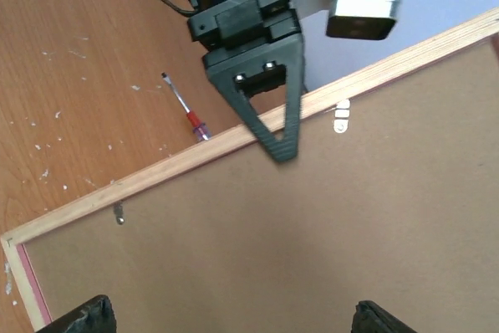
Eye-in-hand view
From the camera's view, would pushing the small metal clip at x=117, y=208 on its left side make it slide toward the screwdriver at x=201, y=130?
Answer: yes
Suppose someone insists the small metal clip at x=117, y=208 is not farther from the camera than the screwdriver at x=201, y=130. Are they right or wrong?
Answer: right
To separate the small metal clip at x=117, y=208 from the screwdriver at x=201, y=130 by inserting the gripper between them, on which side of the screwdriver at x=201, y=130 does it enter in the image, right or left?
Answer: left
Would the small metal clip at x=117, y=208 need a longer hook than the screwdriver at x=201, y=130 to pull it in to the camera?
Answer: no
